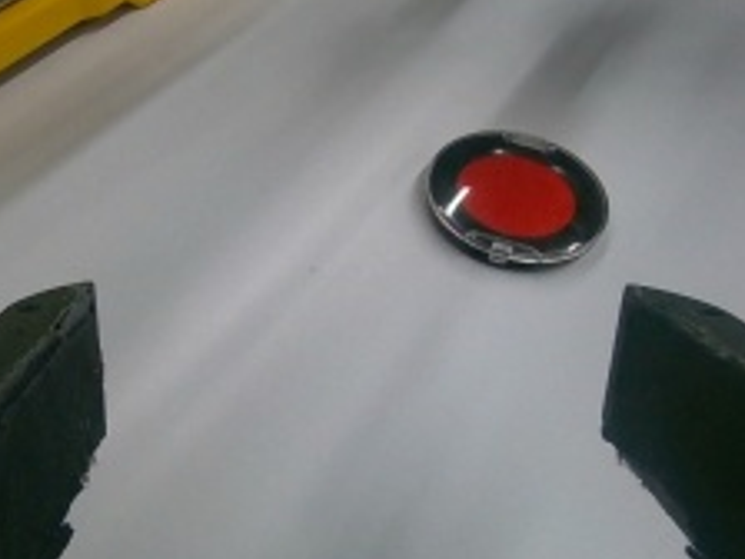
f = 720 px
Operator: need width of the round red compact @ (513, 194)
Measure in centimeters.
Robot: 6.3 centimeters
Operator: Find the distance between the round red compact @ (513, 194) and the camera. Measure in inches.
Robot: 9.9 inches
